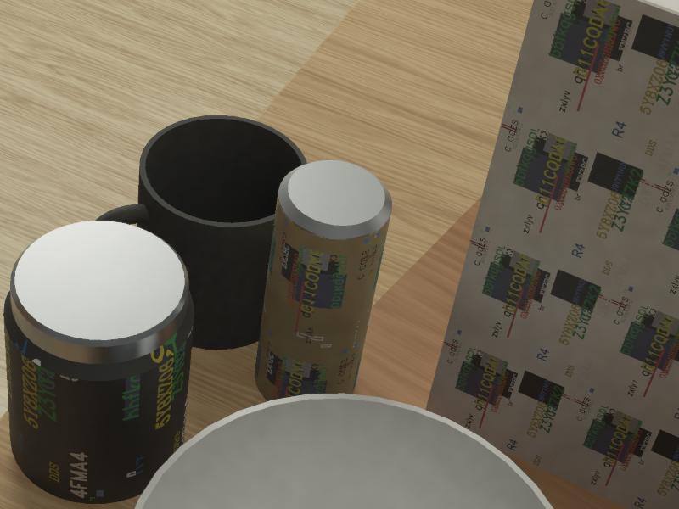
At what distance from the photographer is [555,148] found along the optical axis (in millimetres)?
598

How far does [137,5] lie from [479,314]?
148.1 centimetres

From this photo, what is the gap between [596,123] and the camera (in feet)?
1.906

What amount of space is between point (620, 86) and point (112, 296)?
232 millimetres

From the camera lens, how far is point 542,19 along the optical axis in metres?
0.563

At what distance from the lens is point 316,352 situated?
27.09 inches

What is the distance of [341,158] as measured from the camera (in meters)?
0.879

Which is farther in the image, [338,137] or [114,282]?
[338,137]

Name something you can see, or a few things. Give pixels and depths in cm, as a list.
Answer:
- jar (97, 360): 60.1 cm

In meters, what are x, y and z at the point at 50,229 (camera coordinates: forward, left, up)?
(1.705, 0.347, 0.030)

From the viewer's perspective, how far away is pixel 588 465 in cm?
70.4

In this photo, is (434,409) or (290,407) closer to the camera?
(290,407)

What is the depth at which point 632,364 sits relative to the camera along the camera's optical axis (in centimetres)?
65.1

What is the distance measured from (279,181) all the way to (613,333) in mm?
210

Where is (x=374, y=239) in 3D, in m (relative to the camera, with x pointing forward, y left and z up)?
(0.646, -0.016, 0.007)

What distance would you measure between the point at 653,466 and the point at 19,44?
145.7cm

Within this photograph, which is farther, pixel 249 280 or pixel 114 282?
pixel 249 280

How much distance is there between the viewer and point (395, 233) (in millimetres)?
836
